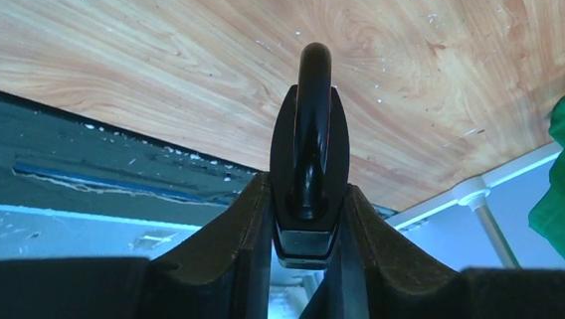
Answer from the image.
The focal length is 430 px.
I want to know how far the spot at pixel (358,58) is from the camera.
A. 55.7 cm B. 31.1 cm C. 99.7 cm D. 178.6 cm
B. 31.1 cm

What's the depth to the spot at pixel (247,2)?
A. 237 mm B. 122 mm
A. 237 mm

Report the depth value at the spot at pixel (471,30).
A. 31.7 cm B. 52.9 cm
A. 31.7 cm

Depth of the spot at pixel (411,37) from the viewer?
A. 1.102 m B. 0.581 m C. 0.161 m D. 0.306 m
D. 0.306 m

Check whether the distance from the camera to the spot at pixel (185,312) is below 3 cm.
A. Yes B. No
B. No

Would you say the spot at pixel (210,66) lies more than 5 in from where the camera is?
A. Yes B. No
A. Yes

